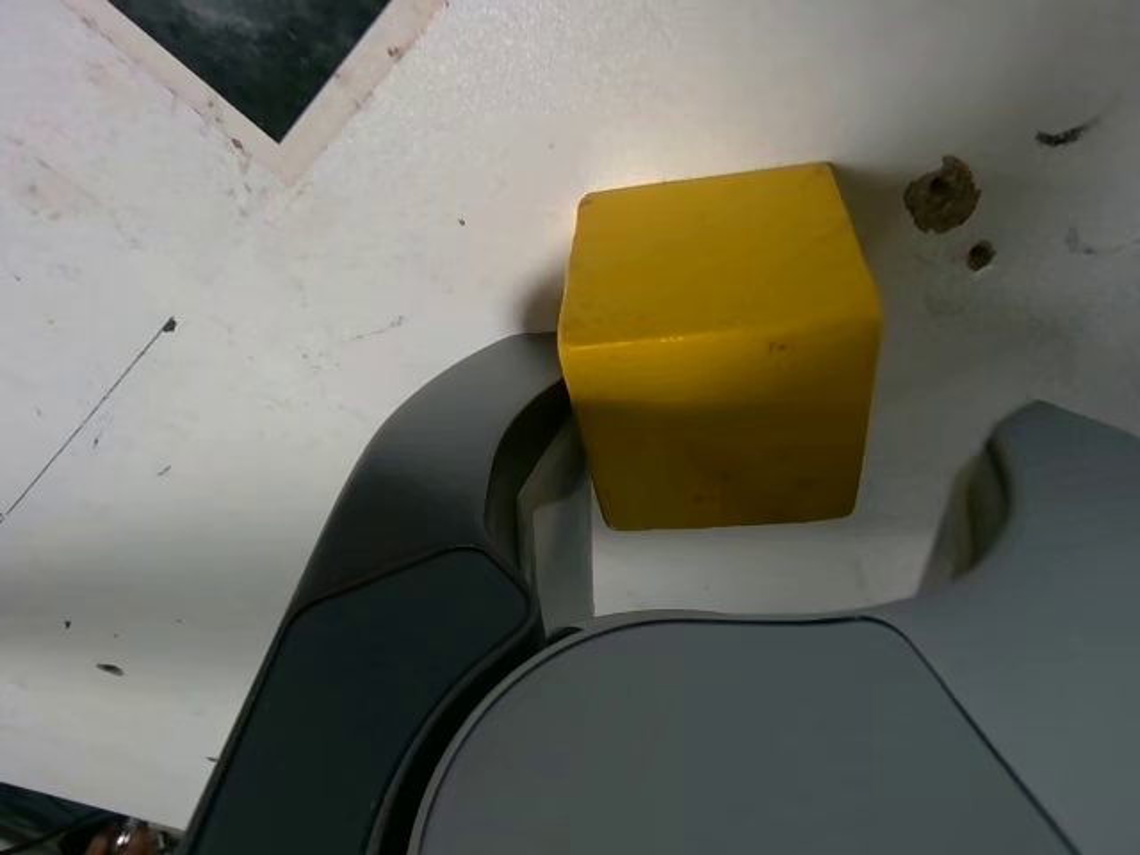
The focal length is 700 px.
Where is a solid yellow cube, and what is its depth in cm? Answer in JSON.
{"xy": [722, 321], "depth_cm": 8.4}
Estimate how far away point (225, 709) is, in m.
0.297
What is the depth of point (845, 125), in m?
0.102
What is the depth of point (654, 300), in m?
0.090
